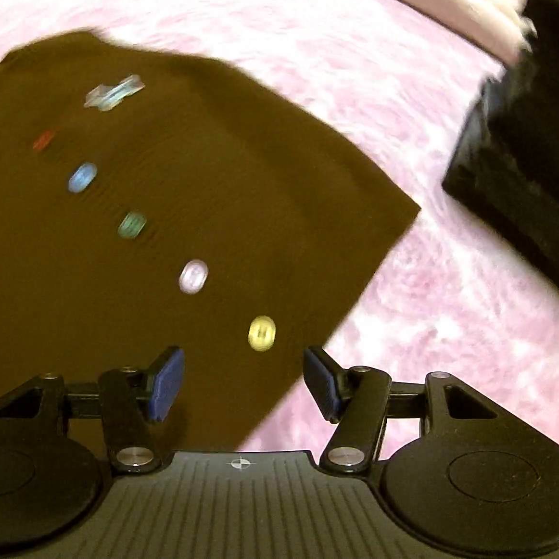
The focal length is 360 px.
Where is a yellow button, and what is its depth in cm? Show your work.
Pixel: (261, 333)
Edges: (258, 351), (265, 315)
Apparent size = sqrt((265 - 258)^2 + (351 - 315)^2) = 37 px
Physical size ≈ 2.5 cm
Depth = focal length * physical size / apparent size = 360 * 2.5 / 37 = 24.3 cm
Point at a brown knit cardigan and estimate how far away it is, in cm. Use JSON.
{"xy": [58, 270], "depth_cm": 24.6}
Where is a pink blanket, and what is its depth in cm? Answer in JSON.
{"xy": [409, 318], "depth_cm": 27.4}
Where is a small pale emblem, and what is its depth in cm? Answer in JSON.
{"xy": [113, 93], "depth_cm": 33.3}
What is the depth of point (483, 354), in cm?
26.6
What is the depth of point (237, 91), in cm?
35.4
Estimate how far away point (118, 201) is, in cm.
27.7
